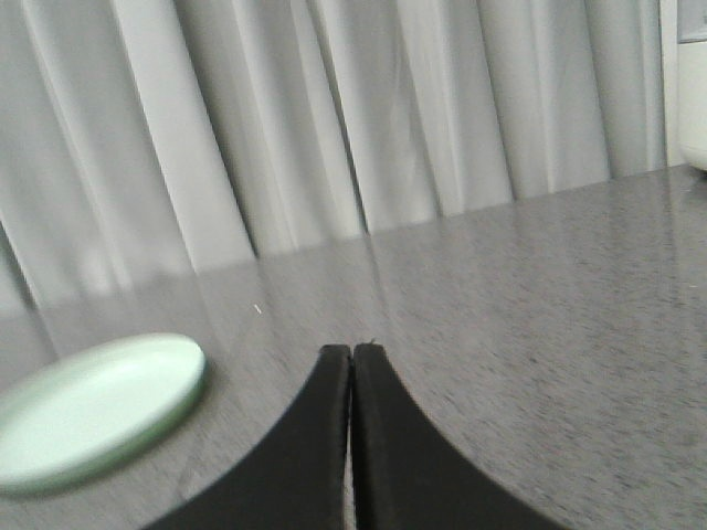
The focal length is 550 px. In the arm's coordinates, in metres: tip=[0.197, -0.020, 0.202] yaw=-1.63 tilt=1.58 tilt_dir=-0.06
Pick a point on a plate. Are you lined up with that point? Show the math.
Plate: pixel (96, 405)
Where the gripper would land, going straight down: below the image
Error right in the image: about -0.254 m
Error up in the image: about 0.295 m
Image right, in the arm's axes = (cos(yaw), sin(yaw)) = (cos(-1.63), sin(-1.63)) = (-0.059, -0.998)
Image up, in the arm's axes = (-sin(yaw), cos(yaw)) = (0.998, -0.059)
Move = error right * image right + error up * image up = -0.254 * (-0.059, -0.998) + 0.295 * (0.998, -0.059) = (0.309, 0.236) m
Goal = tip + move = (0.197, -0.020) + (0.309, 0.236) = (0.506, 0.216) m
Distance to move = sqrt(0.309^2 + 0.236^2) = 0.389 m
Lined up (within 0.02 m)? 0.389 >= 0.02, so no
